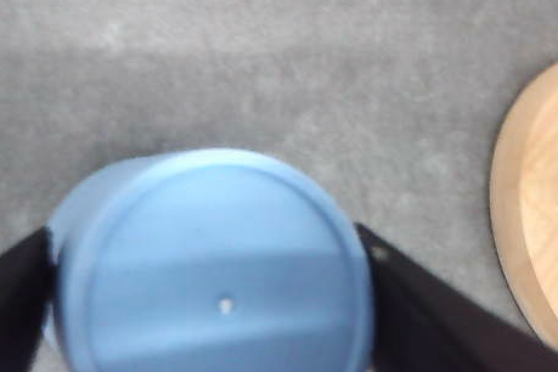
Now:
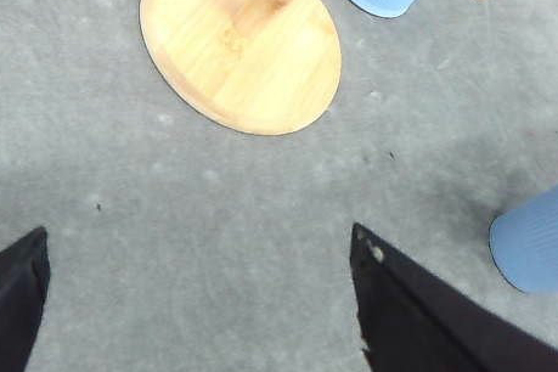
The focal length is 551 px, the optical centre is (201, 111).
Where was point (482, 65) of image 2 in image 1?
out of view
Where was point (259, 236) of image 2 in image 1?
out of view
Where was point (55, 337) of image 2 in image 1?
out of view
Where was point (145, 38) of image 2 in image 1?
[497, 235]
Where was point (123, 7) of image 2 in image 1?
[465, 174]
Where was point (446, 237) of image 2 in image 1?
out of view
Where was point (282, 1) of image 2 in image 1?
out of view
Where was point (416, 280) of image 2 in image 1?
on the gripper
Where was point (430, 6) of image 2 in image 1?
out of view
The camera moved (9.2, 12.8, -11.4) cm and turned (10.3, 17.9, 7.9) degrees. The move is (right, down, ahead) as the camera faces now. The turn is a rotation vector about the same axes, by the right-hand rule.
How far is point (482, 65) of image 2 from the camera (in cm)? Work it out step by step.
Match in image 1: out of view, so can't triangulate
Depth by eye ≈ 49.0 cm
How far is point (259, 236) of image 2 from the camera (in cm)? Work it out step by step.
Match in image 1: out of view, so can't triangulate
Depth by eye ≈ 32.9 cm
